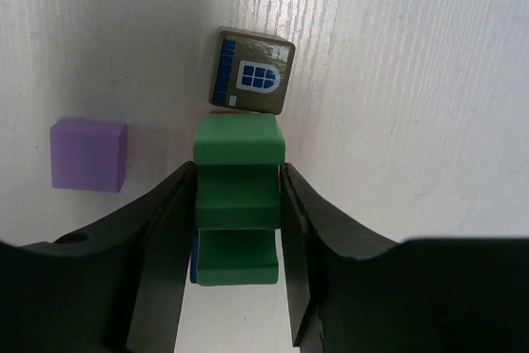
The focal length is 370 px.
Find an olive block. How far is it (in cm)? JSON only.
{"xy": [252, 77], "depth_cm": 14.4}
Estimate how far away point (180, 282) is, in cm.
11.2
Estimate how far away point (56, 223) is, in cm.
18.8
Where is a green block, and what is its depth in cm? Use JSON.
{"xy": [238, 201], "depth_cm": 12.8}
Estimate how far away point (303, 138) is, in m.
0.19
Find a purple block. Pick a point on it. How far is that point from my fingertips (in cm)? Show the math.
Where the fingertips would meet: at (238, 171), depth ≈ 14.9 cm
Purple block: at (88, 154), depth ≈ 16.4 cm
Forward = object depth − fingertip depth = 16.4 − 14.9 = 1.5 cm
Right of the fingertips ≈ -6.7 cm
Down from the fingertips ≈ -0.6 cm
Straight-line distance = √(forward² + right² + down²) = √(1.5² + (-6.7)² + (-0.6)²) = 6.9 cm
